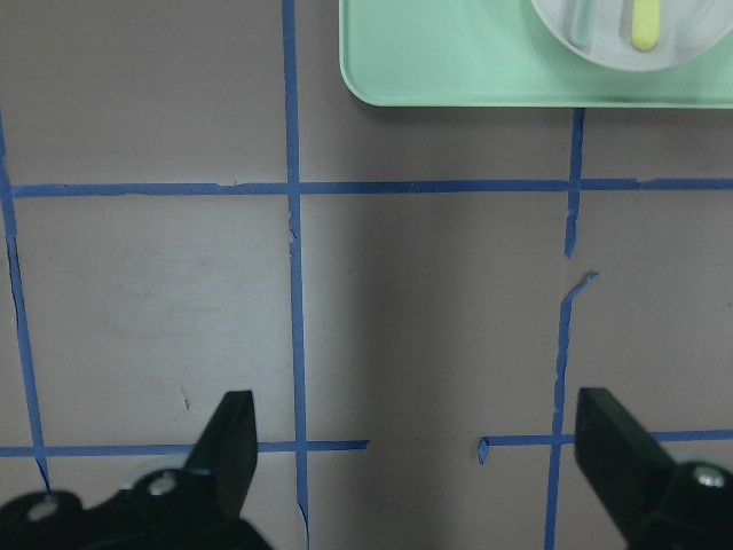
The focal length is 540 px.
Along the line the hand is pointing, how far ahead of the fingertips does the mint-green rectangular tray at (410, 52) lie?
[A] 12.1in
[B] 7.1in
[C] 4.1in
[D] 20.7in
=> A
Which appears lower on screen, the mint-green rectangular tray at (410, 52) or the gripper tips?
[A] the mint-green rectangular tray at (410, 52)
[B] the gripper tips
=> B
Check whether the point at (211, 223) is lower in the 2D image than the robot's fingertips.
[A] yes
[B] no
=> B
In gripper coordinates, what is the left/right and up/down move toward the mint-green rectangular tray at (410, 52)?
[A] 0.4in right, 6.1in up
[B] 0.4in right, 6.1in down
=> A
